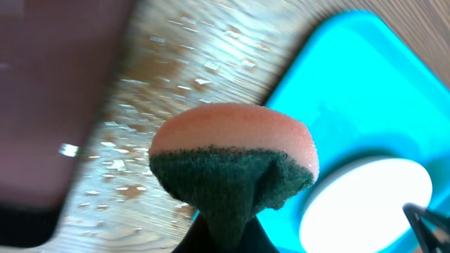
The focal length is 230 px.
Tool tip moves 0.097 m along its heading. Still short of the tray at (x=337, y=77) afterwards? Yes.
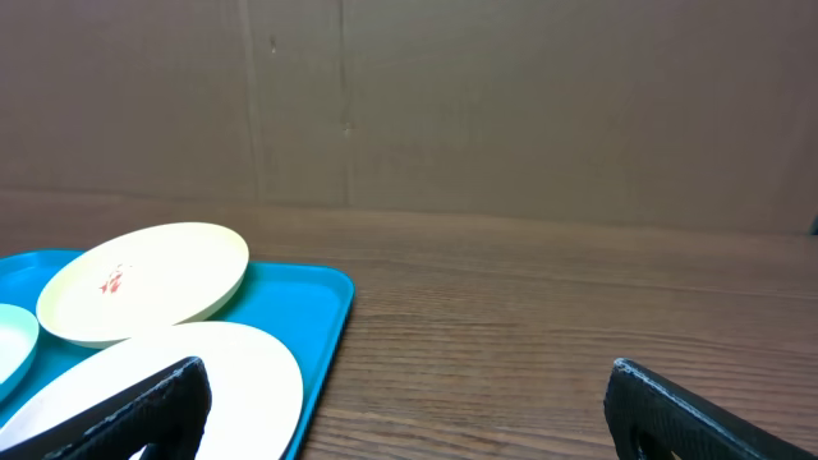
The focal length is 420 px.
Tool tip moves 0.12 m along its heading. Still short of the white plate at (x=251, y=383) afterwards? Yes.
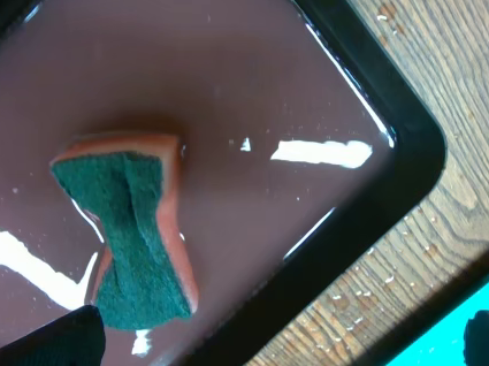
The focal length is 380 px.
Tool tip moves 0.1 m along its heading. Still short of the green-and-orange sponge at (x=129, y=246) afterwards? No.
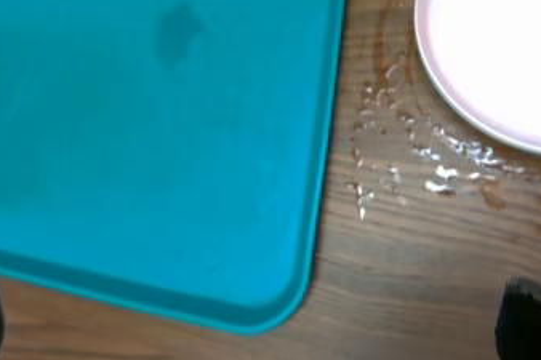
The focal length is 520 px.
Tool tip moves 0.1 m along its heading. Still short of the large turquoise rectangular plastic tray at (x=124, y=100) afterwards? Yes.
